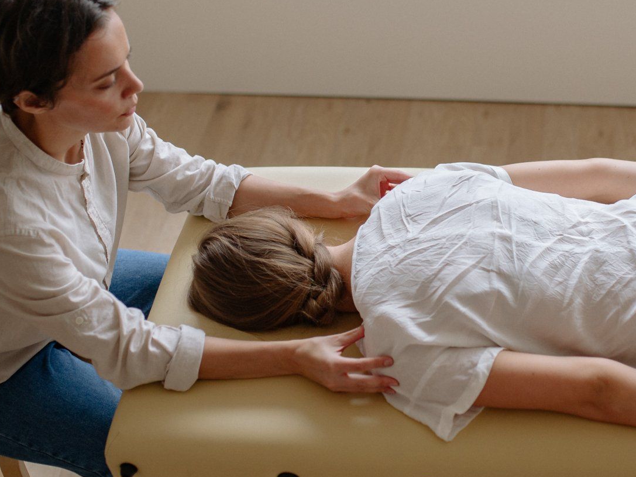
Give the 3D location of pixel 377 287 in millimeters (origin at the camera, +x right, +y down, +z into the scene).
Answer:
(84, 69, 1417)

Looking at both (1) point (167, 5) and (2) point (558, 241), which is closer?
(2) point (558, 241)

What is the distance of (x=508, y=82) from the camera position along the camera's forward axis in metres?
2.80

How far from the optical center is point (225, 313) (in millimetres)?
1529

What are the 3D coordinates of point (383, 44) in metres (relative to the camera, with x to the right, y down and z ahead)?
(0.18, -0.55, 2.79)

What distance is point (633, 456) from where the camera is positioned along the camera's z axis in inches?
50.3

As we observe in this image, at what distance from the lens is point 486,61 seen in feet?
9.08

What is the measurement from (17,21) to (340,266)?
0.57 meters

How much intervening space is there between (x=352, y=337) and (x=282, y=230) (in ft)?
0.64

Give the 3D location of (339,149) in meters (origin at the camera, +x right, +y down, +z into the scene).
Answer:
(0.06, -0.24, 2.74)

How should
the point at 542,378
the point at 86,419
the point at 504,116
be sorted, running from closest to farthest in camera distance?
1. the point at 542,378
2. the point at 86,419
3. the point at 504,116

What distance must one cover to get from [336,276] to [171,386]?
0.28 m

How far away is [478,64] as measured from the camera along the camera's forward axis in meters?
2.78

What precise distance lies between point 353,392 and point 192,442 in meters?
0.23

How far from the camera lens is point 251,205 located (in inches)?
67.8

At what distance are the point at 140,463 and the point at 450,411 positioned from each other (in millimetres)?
433

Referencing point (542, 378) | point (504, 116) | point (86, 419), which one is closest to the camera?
point (542, 378)

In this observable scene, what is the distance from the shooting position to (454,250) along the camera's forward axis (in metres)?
1.40

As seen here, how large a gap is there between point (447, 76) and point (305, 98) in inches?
16.8

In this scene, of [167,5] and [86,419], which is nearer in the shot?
[86,419]

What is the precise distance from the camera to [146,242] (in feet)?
8.26

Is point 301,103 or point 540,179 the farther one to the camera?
point 301,103

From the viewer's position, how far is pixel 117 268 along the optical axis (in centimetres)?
184
